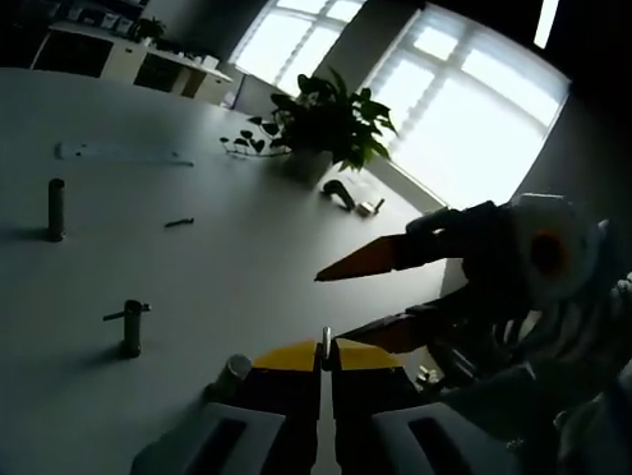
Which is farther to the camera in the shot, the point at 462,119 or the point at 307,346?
the point at 462,119

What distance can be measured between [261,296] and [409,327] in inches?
8.95

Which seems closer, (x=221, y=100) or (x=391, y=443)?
(x=391, y=443)

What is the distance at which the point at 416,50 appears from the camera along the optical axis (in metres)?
2.076

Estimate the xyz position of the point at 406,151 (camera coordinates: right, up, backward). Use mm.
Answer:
(837, 789, -2295)

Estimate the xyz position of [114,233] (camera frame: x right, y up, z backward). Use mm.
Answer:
(-244, 2, -259)

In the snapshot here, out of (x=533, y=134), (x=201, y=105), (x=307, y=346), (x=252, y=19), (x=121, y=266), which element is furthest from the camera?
(x=252, y=19)

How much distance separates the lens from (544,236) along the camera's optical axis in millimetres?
110

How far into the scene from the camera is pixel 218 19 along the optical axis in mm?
3476

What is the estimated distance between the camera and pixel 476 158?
1.978 m

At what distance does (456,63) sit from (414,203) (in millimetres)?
1471

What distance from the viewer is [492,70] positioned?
174.4 centimetres

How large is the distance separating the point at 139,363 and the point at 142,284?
92mm

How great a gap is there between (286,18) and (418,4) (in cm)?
191.5

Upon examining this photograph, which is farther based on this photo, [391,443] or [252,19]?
[252,19]

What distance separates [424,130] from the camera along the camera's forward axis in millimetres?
2184

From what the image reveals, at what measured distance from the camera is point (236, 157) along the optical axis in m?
0.684

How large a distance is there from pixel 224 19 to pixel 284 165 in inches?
184.31

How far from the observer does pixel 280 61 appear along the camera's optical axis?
2.975m

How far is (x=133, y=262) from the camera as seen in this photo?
0.250m

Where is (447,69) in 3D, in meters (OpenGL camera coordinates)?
(1.251, 1.578, -1.967)

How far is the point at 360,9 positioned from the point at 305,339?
3.323m

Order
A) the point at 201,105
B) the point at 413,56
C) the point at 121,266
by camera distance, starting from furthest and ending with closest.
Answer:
the point at 413,56
the point at 201,105
the point at 121,266
